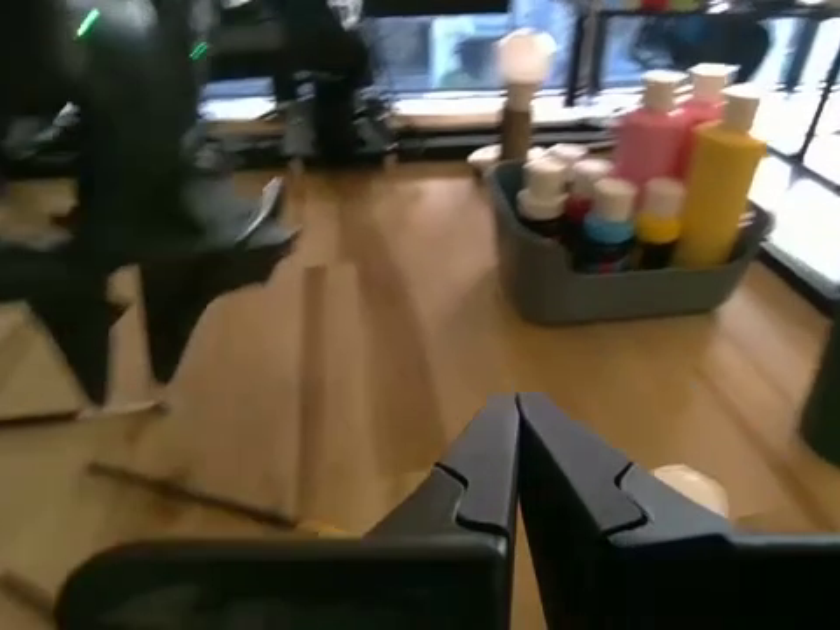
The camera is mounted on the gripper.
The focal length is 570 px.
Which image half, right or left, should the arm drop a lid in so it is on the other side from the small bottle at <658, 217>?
left
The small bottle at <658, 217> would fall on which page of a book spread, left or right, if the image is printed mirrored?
left
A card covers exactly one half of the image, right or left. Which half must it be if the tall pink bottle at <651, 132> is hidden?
right
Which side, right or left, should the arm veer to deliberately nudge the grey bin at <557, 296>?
right
